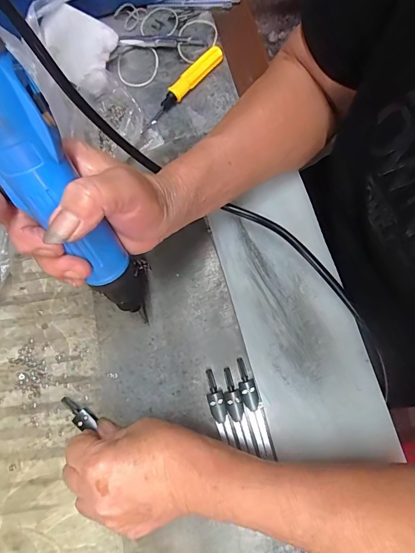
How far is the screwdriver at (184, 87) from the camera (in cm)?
37.8
